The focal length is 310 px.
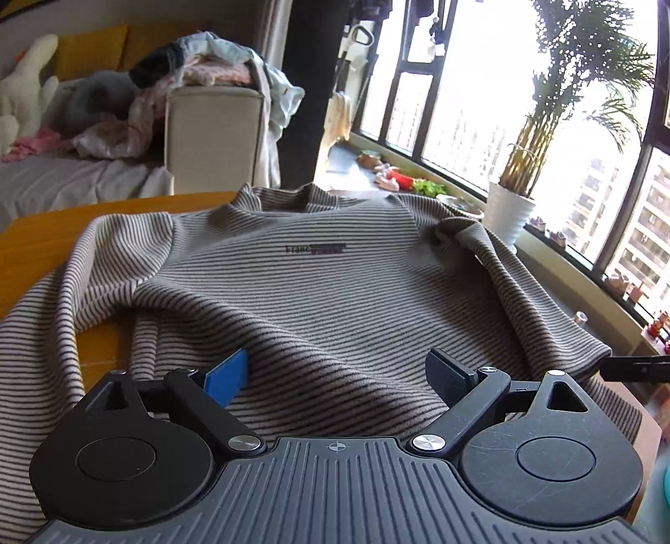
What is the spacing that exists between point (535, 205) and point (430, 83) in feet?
5.690

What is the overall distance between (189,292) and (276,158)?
1.030m

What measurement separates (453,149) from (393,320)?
8.930 ft

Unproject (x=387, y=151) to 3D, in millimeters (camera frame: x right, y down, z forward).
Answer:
(556, -1313, 3080)

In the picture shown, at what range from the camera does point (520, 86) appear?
1665mm

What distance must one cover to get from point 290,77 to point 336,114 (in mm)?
520

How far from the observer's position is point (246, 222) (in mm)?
254

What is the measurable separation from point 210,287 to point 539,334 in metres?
0.220

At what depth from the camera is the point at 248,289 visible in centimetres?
19.6

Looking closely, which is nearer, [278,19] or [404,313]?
[404,313]

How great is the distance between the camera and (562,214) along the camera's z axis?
1.589 metres

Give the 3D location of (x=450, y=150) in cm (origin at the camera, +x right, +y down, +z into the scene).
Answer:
(102.8, -112.1, 249.0)

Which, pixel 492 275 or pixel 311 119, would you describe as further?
pixel 311 119

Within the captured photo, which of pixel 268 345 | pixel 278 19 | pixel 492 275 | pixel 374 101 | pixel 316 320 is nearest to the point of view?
pixel 268 345

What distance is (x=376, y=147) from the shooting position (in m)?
3.276

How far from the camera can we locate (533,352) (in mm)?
175

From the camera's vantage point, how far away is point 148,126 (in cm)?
62.7

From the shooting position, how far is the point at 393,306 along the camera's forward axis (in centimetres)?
21.3

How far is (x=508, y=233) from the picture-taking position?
1.618 metres

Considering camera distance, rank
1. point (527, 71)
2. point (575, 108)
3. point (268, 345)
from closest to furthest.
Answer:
point (268, 345) < point (575, 108) < point (527, 71)

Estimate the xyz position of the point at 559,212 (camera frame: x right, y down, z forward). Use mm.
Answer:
(1444, -408, 1610)

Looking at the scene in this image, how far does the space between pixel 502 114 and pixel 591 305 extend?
1.523 meters

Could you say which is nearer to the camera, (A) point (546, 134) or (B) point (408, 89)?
(A) point (546, 134)
